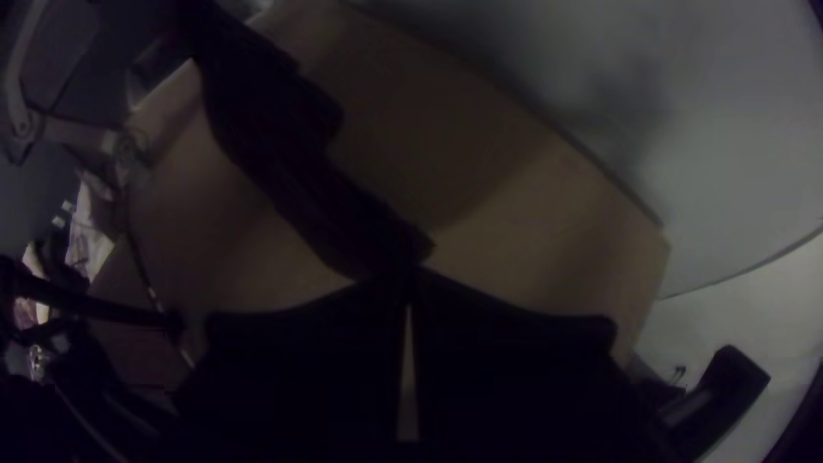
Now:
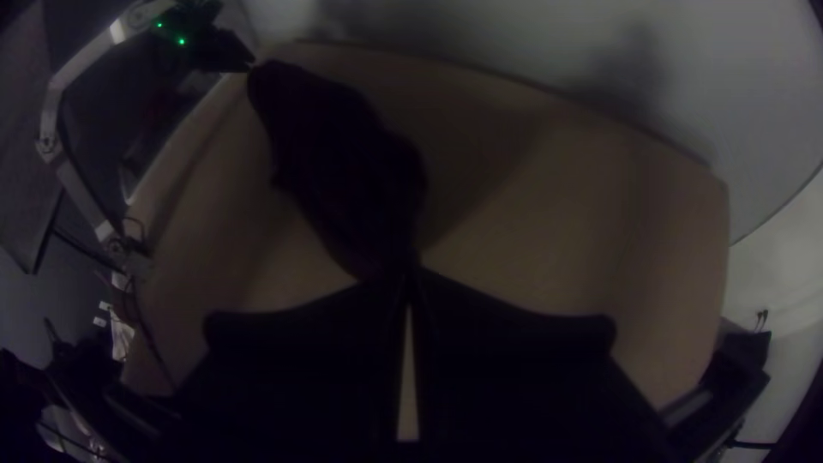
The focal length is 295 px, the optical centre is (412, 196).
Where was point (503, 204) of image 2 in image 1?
[489, 203]
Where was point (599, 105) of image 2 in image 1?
[585, 145]
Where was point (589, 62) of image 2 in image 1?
[589, 109]
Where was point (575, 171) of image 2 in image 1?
[550, 194]
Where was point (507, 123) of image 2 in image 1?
[509, 139]
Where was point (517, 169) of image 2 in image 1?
[506, 179]
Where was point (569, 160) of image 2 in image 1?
[548, 184]
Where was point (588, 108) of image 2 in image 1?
[575, 147]
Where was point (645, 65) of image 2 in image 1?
[634, 129]
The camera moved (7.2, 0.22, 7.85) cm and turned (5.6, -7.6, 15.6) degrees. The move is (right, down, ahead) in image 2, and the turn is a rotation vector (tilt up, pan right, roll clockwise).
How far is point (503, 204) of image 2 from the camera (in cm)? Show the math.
Same point in image 1: (489, 203)
Lens distortion: small
With the camera's turn undone = (489, 203) rotated by (-5.6, 7.6, -15.6) degrees = (535, 205)
Shift in x = 535 − 503 = 32 px
Pixels from centre = 535 − 412 = 123 px
Depth = (focal length × move right − pixels from centre × move ahead) ÷ shift = (295 × 7.2 − 123 × 7.85) ÷ 32 = (2124 − 965.55) ÷ 32 = 1158.45 ÷ 32 = 36.2 cm
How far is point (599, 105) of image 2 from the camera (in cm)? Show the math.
Same point in image 1: (585, 145)
Lens distortion: too large to triangulate
Depth ≈ 49.3 cm
